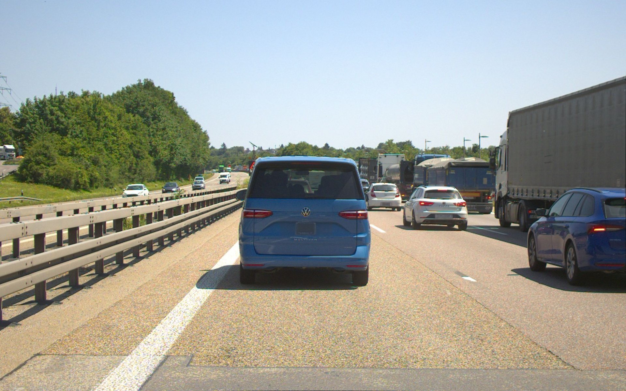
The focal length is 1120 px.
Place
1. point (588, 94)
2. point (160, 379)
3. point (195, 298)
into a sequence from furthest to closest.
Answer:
point (588, 94) → point (195, 298) → point (160, 379)

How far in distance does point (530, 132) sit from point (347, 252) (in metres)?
22.1

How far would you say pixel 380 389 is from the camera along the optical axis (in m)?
8.22

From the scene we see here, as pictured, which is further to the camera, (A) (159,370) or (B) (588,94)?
(B) (588,94)

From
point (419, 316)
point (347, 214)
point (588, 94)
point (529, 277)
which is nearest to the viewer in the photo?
point (419, 316)

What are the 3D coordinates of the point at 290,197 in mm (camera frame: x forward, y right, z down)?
(15289, -284, 85)

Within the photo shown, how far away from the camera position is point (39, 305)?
43.3 ft

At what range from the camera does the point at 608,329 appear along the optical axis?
11.8 metres

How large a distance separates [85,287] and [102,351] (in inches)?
222

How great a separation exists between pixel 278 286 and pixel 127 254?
4.20 m

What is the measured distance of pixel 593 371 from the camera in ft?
30.0

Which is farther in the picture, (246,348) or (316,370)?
(246,348)

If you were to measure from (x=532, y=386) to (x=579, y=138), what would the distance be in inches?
881

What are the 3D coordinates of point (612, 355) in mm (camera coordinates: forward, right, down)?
(9954, 2689, 1453)

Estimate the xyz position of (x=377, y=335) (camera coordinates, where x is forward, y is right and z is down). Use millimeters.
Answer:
(11146, 667, 1426)

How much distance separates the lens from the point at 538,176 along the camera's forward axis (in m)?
34.8

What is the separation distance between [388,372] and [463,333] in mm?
2548

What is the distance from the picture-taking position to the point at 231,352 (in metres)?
9.91

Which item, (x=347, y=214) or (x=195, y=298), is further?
(x=347, y=214)

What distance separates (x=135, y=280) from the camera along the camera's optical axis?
16.7 m

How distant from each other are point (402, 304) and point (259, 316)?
2219mm

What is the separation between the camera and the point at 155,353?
9.78m

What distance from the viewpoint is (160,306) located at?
44.1 ft
